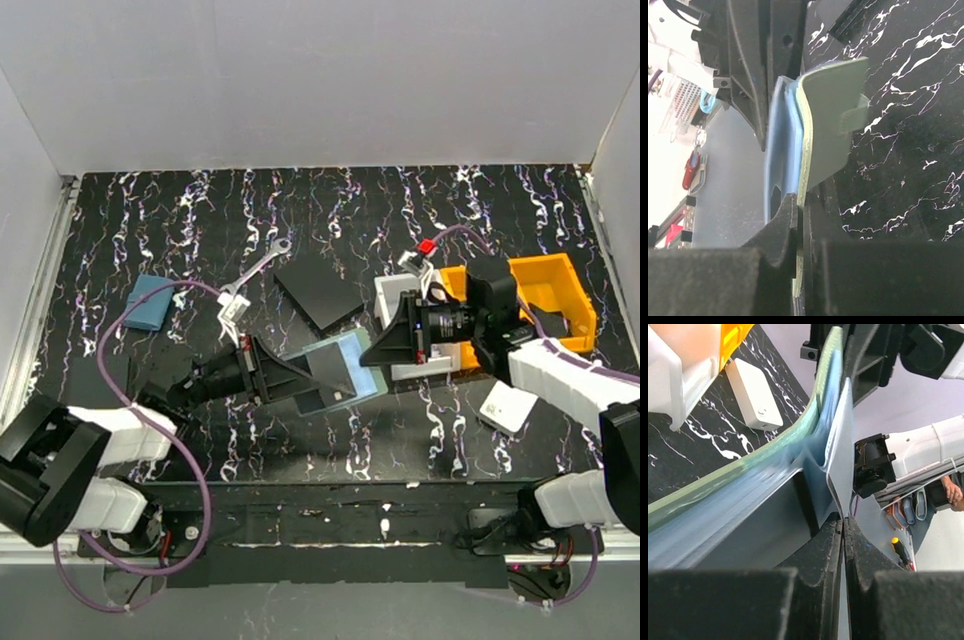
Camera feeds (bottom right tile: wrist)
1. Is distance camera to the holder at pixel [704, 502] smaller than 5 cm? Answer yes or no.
no
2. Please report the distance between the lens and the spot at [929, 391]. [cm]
67 cm
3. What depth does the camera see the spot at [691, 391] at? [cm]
29 cm
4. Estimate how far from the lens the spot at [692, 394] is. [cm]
30 cm
